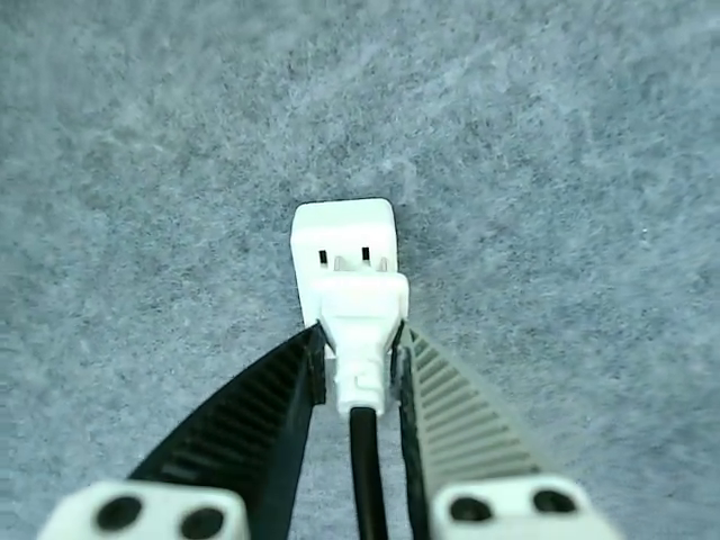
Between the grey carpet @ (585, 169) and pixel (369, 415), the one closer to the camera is pixel (369, 415).
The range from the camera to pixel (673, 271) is 0.167 meters.
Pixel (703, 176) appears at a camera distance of 0.151 meters.
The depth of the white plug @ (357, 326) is 0.128 meters.
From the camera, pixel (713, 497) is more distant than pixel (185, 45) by 0.087 meters.
